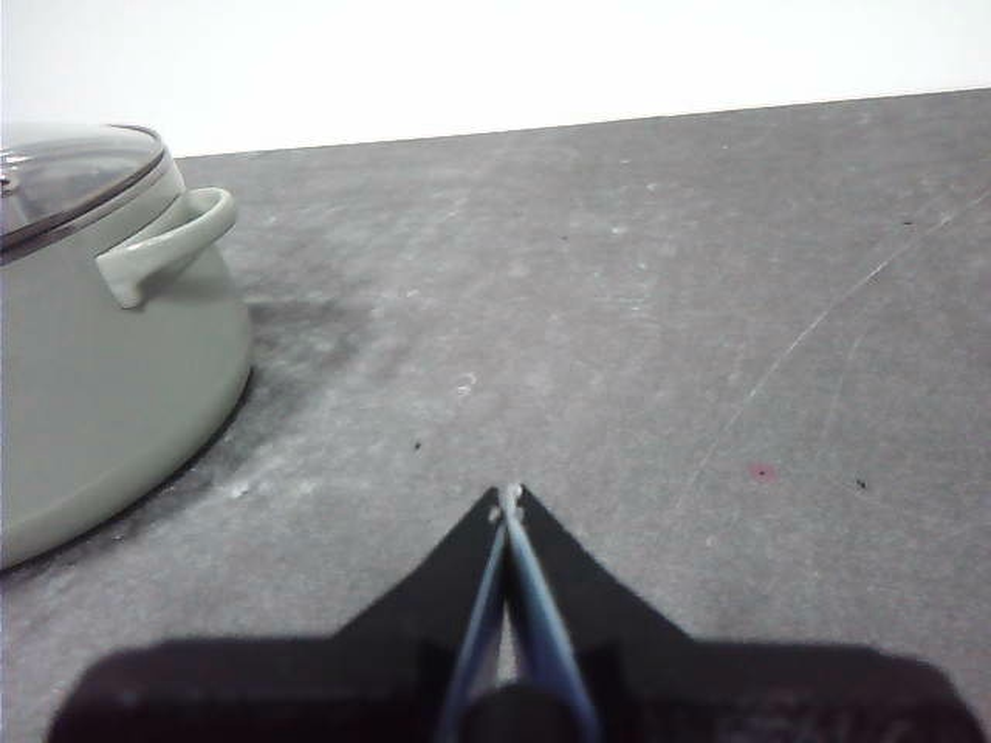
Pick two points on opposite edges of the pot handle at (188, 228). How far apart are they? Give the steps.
Real size ~ 6.4 cm
Edges: (109, 287), (231, 197)
Apparent size = sqrt((231 - 109)**2 + (287 - 197)**2) = 152 px
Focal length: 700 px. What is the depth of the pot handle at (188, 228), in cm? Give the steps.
Depth = focal length * real size / apparent size = 700 * 6.4 / 152 = 29.5 cm
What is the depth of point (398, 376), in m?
0.397
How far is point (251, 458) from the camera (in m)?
0.356
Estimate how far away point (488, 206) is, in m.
0.596
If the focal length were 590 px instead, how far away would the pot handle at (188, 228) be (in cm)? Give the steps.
Depth = focal length * real size / apparent size = 590 * 6.4 / 152 = 24.8 cm
